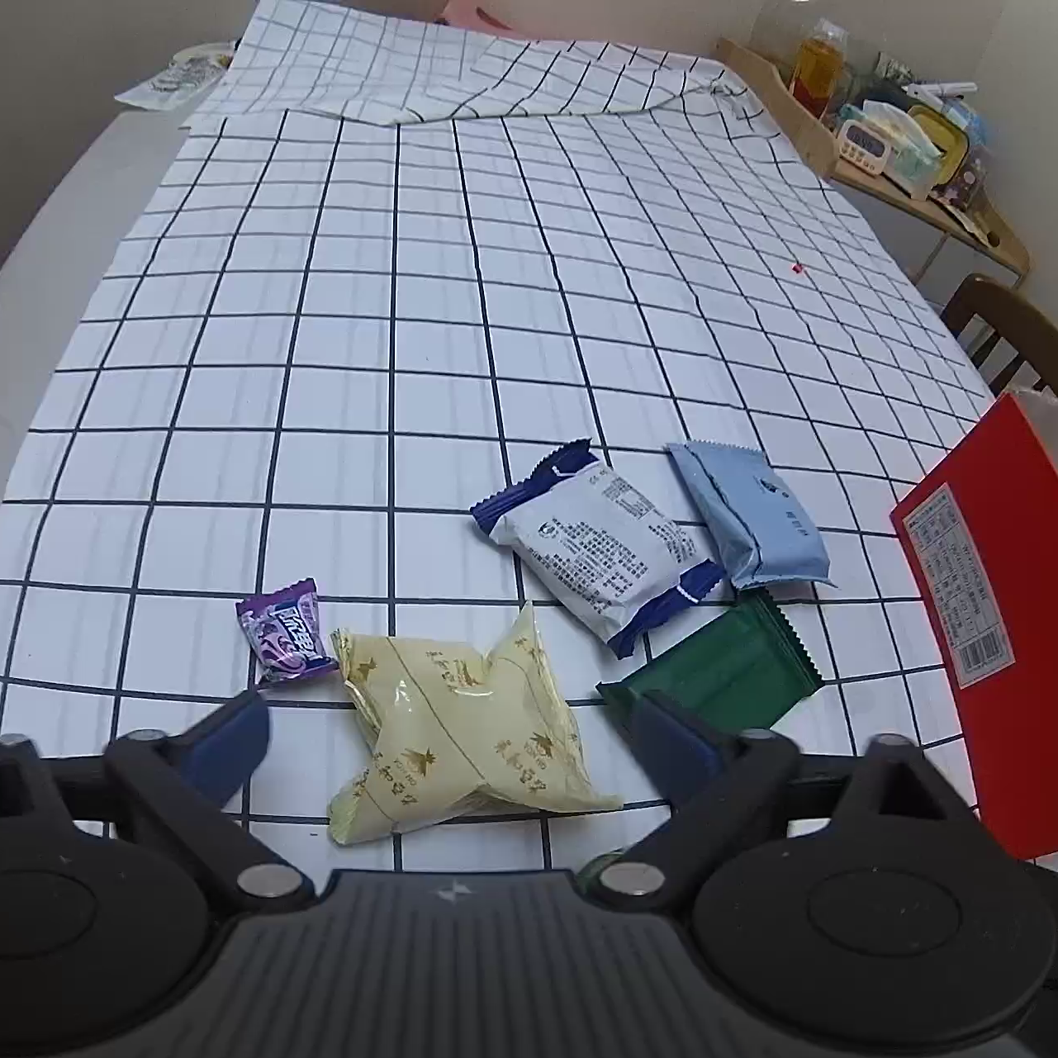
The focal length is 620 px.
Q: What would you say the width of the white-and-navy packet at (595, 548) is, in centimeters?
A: 7.8cm
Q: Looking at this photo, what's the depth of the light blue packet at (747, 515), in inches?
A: 9.5in
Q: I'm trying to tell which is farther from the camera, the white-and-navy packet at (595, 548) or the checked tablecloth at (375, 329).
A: the checked tablecloth
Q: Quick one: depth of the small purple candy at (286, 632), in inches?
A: 7.8in
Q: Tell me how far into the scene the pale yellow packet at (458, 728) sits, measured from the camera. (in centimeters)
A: 16.0cm
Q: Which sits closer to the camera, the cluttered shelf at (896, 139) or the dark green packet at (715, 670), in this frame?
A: the dark green packet
